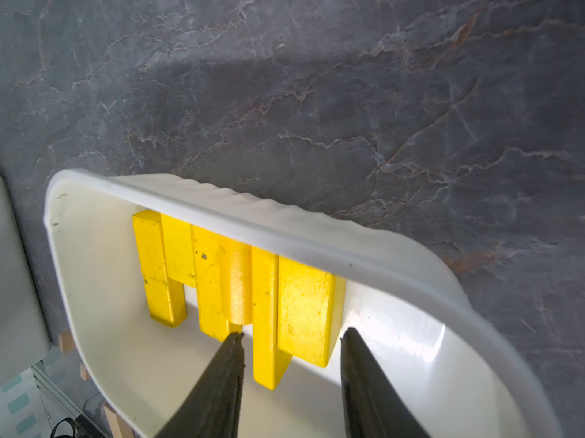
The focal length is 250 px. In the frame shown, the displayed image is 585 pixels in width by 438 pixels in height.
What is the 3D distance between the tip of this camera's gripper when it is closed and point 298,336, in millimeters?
34

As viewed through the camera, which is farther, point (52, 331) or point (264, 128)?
point (52, 331)

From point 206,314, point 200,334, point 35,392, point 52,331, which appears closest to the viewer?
point 206,314

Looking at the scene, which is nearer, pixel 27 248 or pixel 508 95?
pixel 508 95

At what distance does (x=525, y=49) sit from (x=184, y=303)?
24.9 cm

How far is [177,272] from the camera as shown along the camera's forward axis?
0.604ft

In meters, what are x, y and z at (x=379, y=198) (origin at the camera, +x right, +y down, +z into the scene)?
(0.043, -0.010, 0.123)

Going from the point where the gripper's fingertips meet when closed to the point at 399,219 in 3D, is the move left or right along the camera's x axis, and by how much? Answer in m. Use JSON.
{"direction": "right", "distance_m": 0.053}

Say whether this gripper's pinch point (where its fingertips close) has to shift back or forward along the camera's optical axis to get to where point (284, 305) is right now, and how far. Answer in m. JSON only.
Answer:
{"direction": "forward", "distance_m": 0.031}

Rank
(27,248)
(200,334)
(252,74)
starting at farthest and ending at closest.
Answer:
(27,248) > (200,334) > (252,74)

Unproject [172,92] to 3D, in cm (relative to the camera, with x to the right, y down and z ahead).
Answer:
(-8.3, -8.1, 16.5)

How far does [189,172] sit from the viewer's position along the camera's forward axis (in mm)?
177

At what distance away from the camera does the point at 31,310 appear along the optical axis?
1.306ft

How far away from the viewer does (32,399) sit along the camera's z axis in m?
0.571

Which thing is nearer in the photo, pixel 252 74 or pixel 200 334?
pixel 252 74

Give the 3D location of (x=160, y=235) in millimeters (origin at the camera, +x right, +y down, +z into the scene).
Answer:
(-98, 12, 181)

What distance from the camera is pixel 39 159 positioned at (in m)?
0.282

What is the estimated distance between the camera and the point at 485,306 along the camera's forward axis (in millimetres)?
115

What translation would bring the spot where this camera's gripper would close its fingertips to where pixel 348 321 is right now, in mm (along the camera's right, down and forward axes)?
(33, 8, 50)

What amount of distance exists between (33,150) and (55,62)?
0.125 meters

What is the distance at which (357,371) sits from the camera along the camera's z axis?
79 millimetres

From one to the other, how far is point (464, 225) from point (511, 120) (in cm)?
4.2

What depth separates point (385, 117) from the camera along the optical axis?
0.113 metres

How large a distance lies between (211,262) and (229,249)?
0.037m

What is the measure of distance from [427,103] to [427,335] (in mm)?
104

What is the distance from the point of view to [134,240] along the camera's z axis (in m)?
0.199

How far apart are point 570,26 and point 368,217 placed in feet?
0.304
